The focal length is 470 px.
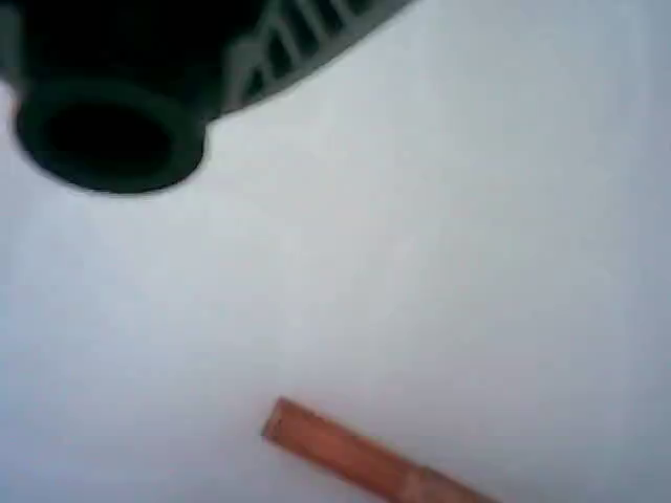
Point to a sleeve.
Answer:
(105, 137)

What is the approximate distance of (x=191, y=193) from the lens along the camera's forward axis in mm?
218
